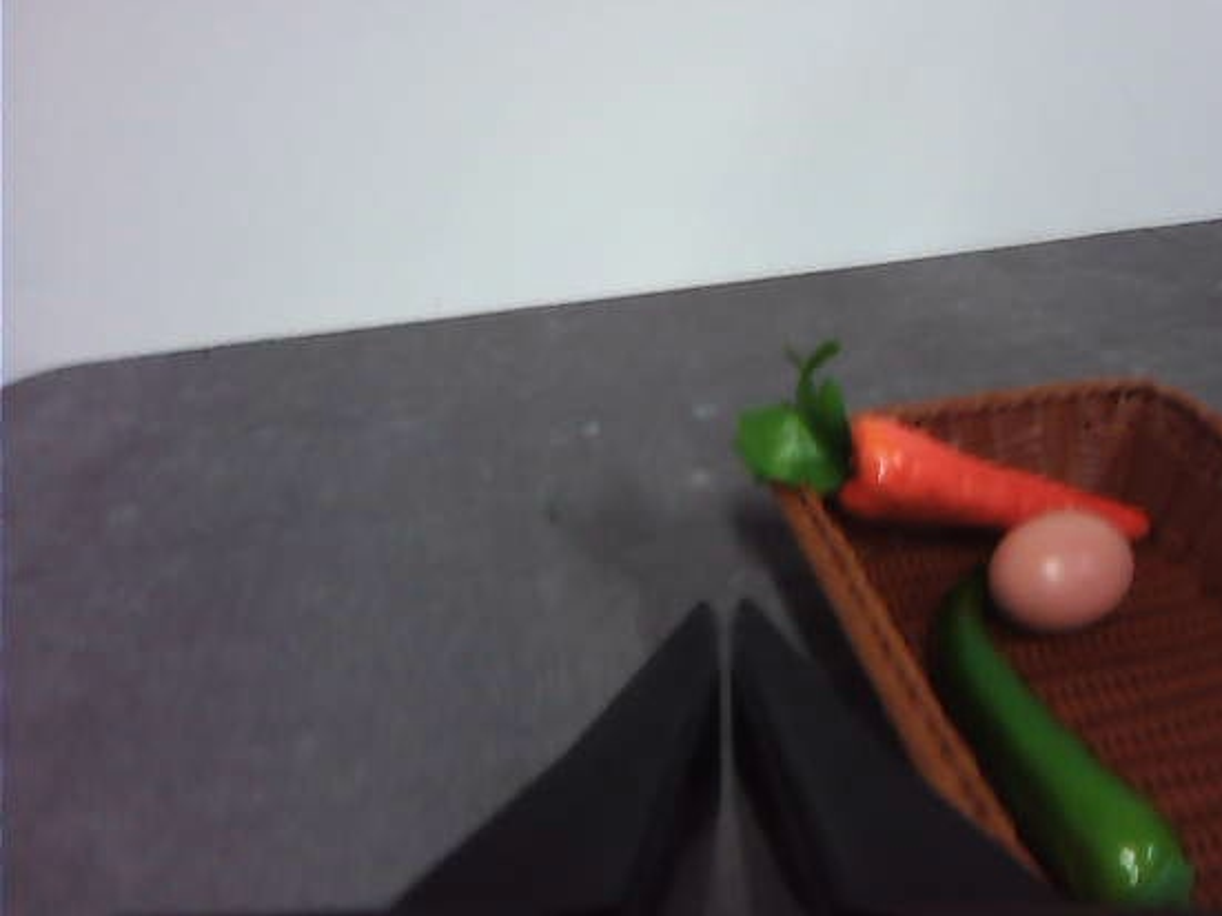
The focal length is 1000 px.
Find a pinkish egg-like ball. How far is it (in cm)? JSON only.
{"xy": [1061, 568], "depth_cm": 37.2}
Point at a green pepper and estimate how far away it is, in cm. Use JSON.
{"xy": [1092, 828], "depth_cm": 27.8}
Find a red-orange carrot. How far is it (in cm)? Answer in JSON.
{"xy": [910, 475], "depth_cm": 40.4}
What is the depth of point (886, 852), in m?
0.07
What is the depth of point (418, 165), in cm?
71.7
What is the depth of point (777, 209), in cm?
79.4
